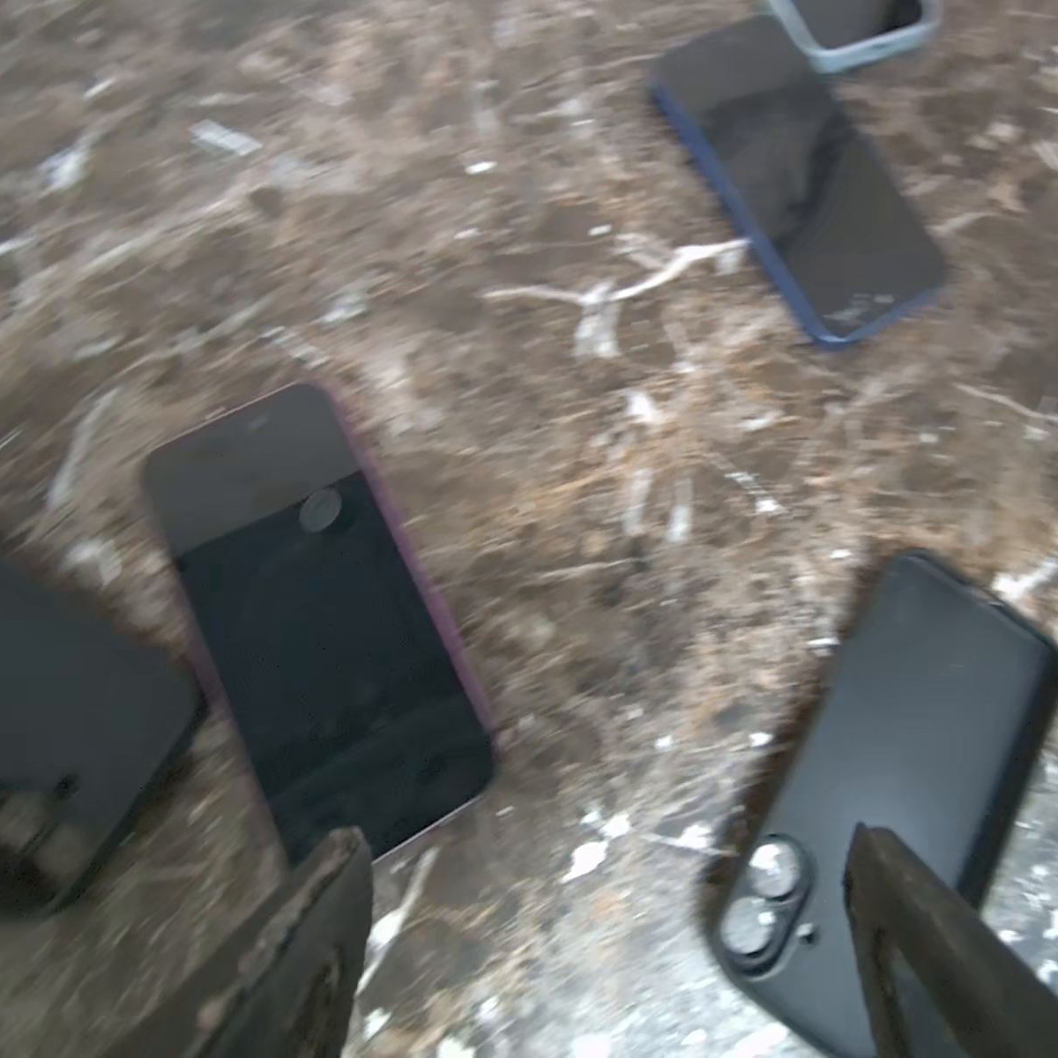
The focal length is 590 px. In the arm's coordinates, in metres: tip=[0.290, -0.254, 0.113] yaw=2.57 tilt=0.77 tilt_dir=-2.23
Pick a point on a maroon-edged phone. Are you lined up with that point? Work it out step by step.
Maroon-edged phone: pixel (339, 670)
Spot straight below the gripper: (578, 797)
Error right in the image: about -0.077 m
Error up in the image: about 0.038 m
Image right, in the arm's axes = (cos(yaw), sin(yaw)) = (cos(2.57), sin(2.57)) = (-0.841, 0.541)
Image up, in the arm's axes = (-sin(yaw), cos(yaw)) = (-0.541, -0.841)
Move = error right * image right + error up * image up = -0.077 * (-0.841, 0.541) + 0.038 * (-0.541, -0.841) = (0.044, -0.074) m
New position = tip + move = (0.290, -0.254) + (0.044, -0.074) = (0.334, -0.328) m
Distance to move = sqrt(0.044^2 + (-0.074)^2) = 0.086 m
Lined up (within 0.02 m)? 0.086 >= 0.02, so no
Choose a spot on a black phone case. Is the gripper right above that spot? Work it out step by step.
Black phone case: pixel (920, 743)
Spot straight below the gripper: (578, 797)
Error right in the image: about 0.120 m
Error up in the image: about 0.014 m
Image right, in the arm's axes = (cos(yaw), sin(yaw)) = (cos(2.57), sin(2.57)) = (-0.841, 0.541)
Image up, in the arm's axes = (-sin(yaw), cos(yaw)) = (-0.541, -0.841)
Move = error right * image right + error up * image up = 0.120 * (-0.841, 0.541) + 0.014 * (-0.541, -0.841) = (-0.108, 0.053) m
New position = tip + move = (0.290, -0.254) + (-0.108, 0.053) = (0.182, -0.201) m
Distance to move = sqrt((-0.108)^2 + 0.053^2) = 0.120 m
Lined up (within 0.02 m)? 0.120 >= 0.02, so no
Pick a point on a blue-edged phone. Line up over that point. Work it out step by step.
Blue-edged phone: pixel (850, 255)
Spot straight below the gripper: (578, 797)
Error right in the image: about 0.111 m
Error up in the image: about 0.194 m
Image right, in the arm's axes = (cos(yaw), sin(yaw)) = (cos(2.57), sin(2.57)) = (-0.841, 0.541)
Image up, in the arm's axes = (-sin(yaw), cos(yaw)) = (-0.541, -0.841)
Move = error right * image right + error up * image up = 0.111 * (-0.841, 0.541) + 0.194 * (-0.541, -0.841) = (-0.198, -0.103) m
New position = tip + move = (0.290, -0.254) + (-0.198, -0.103) = (0.092, -0.357) m
Distance to move = sqrt((-0.198)^2 + (-0.103)^2) = 0.223 m
Lined up before moving (within 0.02 m)? 0.223 >= 0.02, so no
